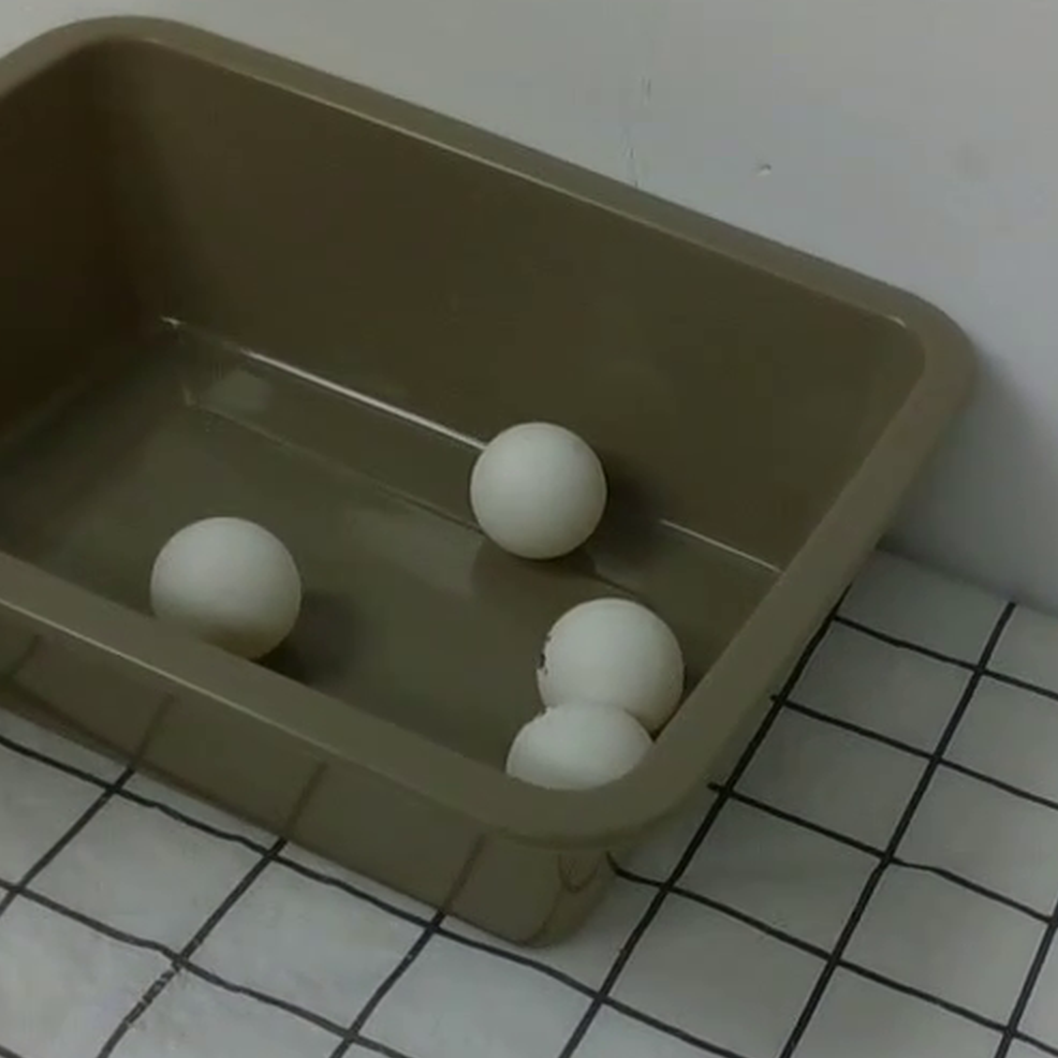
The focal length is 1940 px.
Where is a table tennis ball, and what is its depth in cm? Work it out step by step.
Location: (535, 468)
Edges: (538, 423), (538, 559)
Size in pixels = 559 - 423 = 136 px
True size: about 3.9 cm
Distance = focal length * true size / size in pixels = 1940 * 3.9 / 136 = 55.6 cm
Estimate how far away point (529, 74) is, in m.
0.560
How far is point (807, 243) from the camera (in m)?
0.553
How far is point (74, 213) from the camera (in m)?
0.599
